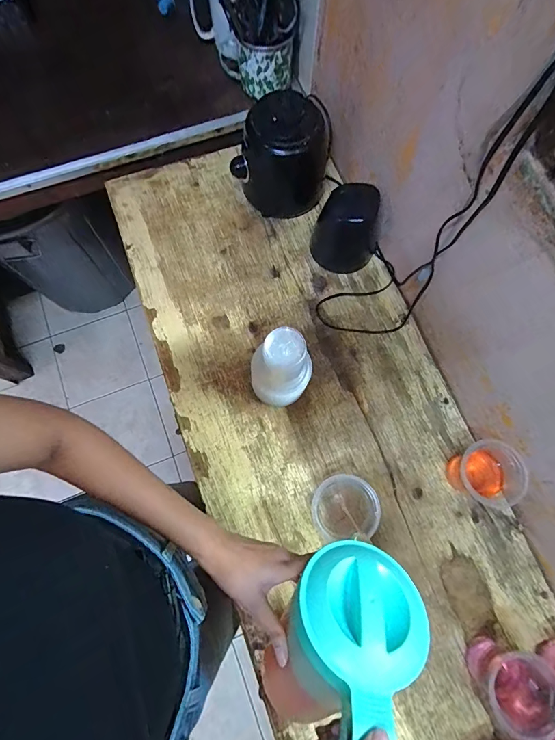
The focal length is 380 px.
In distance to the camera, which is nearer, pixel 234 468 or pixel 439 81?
pixel 439 81

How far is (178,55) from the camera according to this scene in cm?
83.6

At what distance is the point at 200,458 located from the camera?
2.003 ft

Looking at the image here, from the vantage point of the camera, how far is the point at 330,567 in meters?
0.367

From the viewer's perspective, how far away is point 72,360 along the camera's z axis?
1.395 m

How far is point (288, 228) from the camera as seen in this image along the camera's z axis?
0.736 meters

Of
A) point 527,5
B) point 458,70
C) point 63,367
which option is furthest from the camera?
point 63,367

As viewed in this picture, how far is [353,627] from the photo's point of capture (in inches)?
12.91

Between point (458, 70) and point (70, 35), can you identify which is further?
point (70, 35)

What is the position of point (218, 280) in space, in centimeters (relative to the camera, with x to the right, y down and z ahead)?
(-10.7, -16.3, 69.8)

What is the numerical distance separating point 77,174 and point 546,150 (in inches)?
29.13

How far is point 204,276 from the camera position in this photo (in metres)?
0.699

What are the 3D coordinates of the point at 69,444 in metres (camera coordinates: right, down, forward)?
(-0.200, 0.071, 0.369)

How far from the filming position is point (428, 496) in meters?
0.601

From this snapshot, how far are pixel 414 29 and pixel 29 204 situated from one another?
0.716 m

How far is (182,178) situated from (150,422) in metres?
0.880

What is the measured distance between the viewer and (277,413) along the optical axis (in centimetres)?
63.5

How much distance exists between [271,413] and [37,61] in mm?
864

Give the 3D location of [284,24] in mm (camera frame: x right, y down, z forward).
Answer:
(12, -579, 644)

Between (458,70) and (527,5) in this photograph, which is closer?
(527,5)

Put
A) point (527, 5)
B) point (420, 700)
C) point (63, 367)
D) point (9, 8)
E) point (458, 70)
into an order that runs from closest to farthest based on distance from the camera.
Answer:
point (527, 5), point (458, 70), point (420, 700), point (9, 8), point (63, 367)

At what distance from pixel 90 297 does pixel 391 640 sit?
143.1 centimetres

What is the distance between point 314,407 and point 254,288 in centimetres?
24.1
